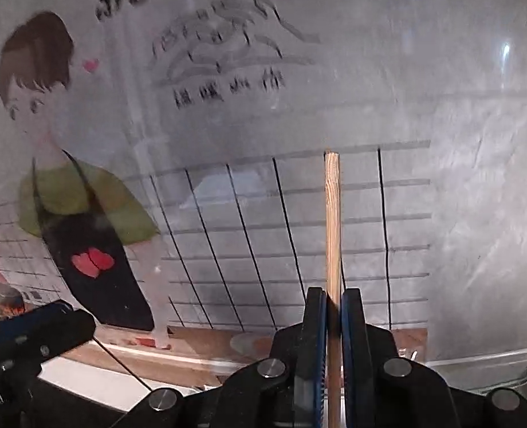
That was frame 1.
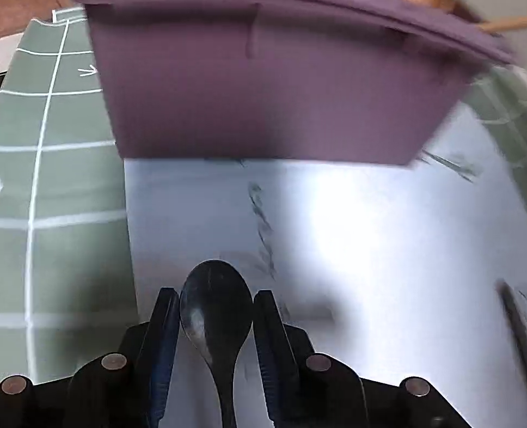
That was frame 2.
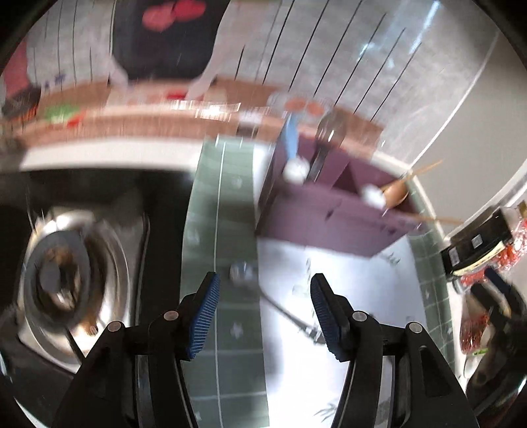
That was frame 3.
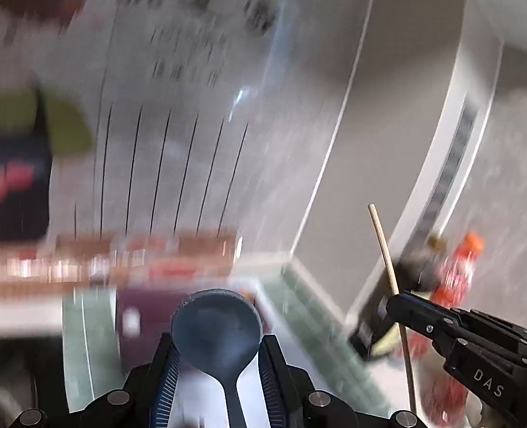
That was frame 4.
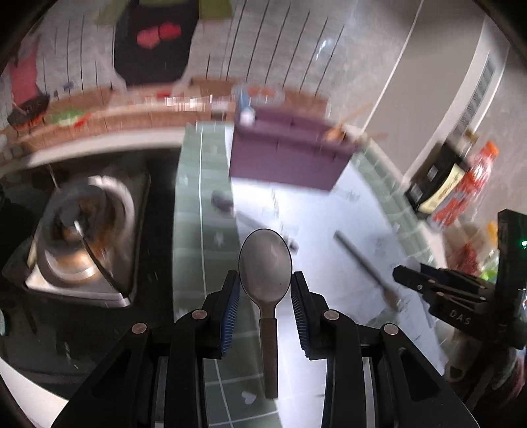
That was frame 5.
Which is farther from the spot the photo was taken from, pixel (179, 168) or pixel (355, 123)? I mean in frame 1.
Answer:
pixel (179, 168)
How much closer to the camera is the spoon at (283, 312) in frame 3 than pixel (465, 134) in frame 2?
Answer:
3.6 cm
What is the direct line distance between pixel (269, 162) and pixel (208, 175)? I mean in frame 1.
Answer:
approx. 5.7 cm
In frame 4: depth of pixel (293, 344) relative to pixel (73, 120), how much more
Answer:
approx. 16.4 cm
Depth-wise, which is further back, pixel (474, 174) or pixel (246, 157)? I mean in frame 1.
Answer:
pixel (246, 157)
